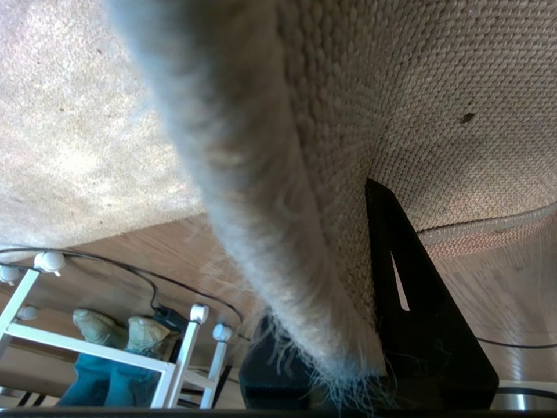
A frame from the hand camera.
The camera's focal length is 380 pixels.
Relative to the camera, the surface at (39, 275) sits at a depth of 0.757 m.
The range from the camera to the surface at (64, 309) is 1.212 m.
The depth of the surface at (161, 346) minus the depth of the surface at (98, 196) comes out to 0.569 m.
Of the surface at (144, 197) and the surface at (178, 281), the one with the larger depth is the surface at (178, 281).
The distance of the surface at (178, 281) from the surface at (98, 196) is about 0.304 m.
